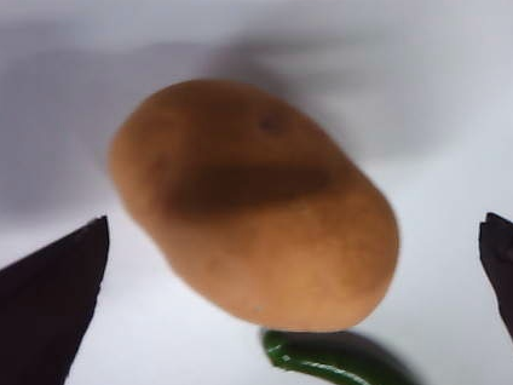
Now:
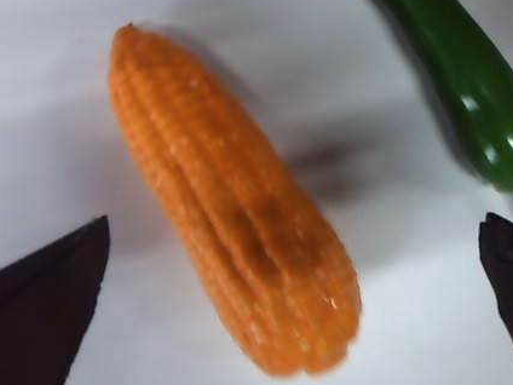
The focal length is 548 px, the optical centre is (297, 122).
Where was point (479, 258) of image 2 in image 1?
on the gripper
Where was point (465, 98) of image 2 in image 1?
out of view
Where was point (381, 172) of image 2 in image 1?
out of view
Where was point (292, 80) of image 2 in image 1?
out of view
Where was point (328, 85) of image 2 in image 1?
out of view
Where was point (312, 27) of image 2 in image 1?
out of view
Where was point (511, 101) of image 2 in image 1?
out of view
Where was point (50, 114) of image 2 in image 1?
out of view
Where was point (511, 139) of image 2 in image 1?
out of view
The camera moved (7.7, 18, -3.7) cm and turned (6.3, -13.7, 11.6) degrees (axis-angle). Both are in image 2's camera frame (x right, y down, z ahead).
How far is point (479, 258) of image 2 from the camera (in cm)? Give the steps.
Same point in image 1: it moves with the camera, so can't triangulate
Estimated depth ~ 10.6 cm
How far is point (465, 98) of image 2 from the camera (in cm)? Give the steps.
Same point in image 1: out of view, so can't triangulate
Estimated depth ~ 20.2 cm
